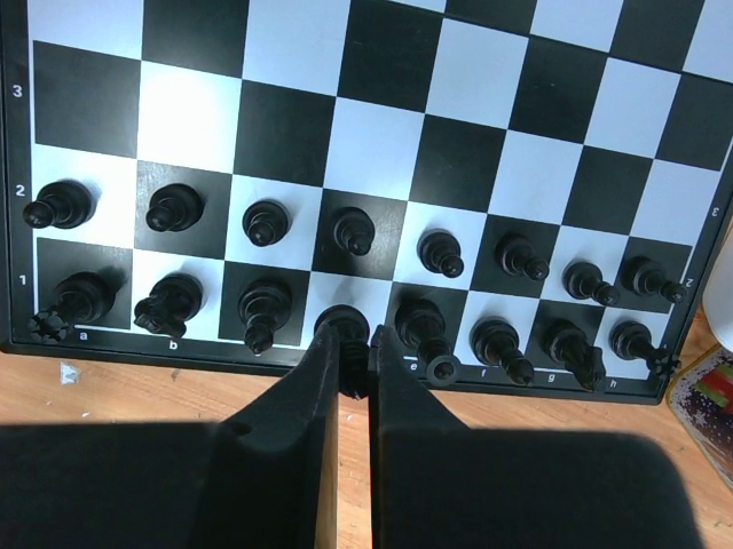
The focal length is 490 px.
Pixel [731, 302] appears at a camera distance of 21.3 centimetres.
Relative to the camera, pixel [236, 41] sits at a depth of 16.0 centimetres.
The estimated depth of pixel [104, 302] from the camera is 17.7 centimetres.
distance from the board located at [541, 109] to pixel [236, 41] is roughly 10.9 centimetres
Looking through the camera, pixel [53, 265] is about 17.5 centimetres away.
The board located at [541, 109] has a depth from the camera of 17.8 centimetres.
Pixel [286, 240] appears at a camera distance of 18.2 centimetres.
